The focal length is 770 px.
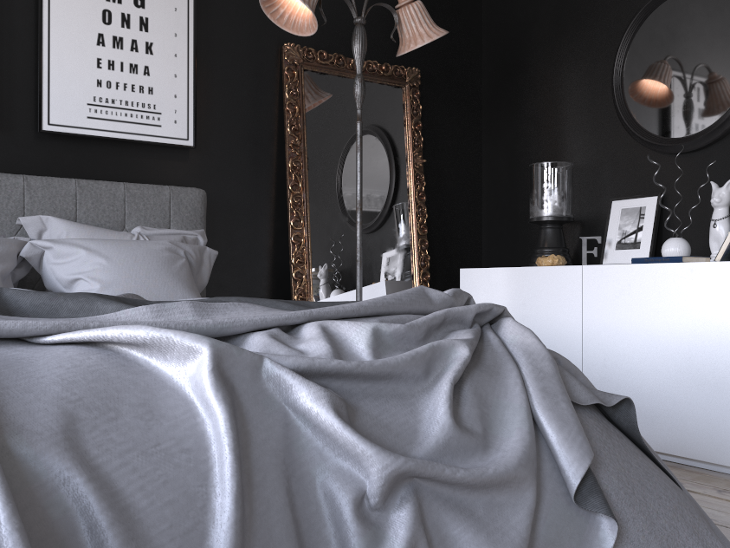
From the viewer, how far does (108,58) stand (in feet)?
12.8

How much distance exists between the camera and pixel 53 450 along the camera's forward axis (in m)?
1.20

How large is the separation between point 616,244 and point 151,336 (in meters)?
3.38

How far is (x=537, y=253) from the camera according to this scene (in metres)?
4.52

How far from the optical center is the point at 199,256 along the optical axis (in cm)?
367

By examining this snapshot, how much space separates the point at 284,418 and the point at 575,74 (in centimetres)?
381

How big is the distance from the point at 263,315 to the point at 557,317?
8.04ft

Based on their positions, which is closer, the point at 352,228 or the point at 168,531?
the point at 168,531

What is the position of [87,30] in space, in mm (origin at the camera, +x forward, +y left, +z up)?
(3855, 1382, 1208)

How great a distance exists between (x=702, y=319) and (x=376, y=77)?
2520mm

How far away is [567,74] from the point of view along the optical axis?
471cm

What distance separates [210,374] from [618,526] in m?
0.96

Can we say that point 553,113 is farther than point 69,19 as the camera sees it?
Yes

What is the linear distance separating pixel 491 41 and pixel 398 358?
415 cm

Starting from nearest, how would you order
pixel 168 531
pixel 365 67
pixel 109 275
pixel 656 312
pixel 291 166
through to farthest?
pixel 168 531, pixel 109 275, pixel 656 312, pixel 291 166, pixel 365 67

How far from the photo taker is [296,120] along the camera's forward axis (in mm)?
4457

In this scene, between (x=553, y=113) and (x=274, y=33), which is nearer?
(x=274, y=33)

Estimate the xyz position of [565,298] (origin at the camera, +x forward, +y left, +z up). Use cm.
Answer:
(385, -101, -12)

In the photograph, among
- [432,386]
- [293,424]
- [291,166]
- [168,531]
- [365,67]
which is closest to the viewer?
[168,531]

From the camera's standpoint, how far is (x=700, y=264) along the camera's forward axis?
3.22 m

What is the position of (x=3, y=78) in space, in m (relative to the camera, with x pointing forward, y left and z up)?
(3.69, 1.72, 0.93)

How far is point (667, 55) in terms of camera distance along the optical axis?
409 cm

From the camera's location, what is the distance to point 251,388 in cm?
146
